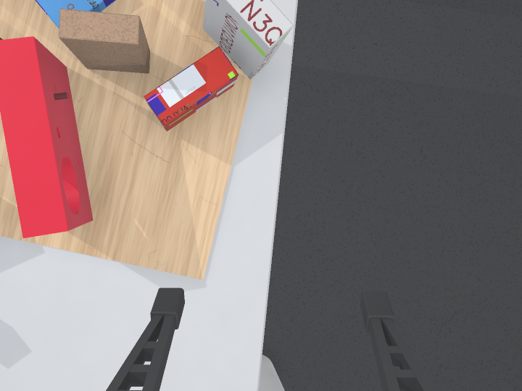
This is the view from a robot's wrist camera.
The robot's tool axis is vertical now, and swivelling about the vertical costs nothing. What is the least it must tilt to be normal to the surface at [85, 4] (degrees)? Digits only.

0

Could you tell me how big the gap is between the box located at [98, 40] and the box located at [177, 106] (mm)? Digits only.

24

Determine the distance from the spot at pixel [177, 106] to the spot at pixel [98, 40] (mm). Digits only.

80

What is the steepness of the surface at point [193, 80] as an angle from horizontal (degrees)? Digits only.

0

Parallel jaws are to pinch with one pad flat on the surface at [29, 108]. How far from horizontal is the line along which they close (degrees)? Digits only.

90

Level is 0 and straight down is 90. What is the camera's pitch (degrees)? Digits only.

82

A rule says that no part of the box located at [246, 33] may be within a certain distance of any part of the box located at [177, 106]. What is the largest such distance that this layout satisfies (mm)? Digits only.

12

